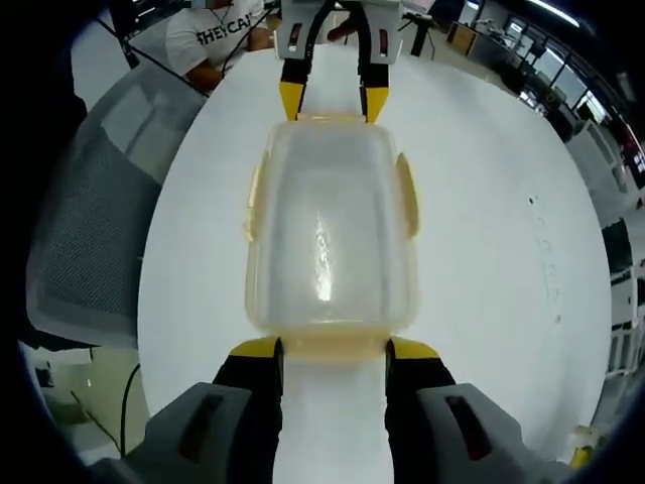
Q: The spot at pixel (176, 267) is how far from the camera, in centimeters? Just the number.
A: 19.3
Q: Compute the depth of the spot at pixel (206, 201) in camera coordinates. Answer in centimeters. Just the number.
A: 21.9
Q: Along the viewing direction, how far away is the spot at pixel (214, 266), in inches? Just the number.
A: 7.7
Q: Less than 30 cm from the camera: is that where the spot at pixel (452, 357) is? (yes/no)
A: Yes.
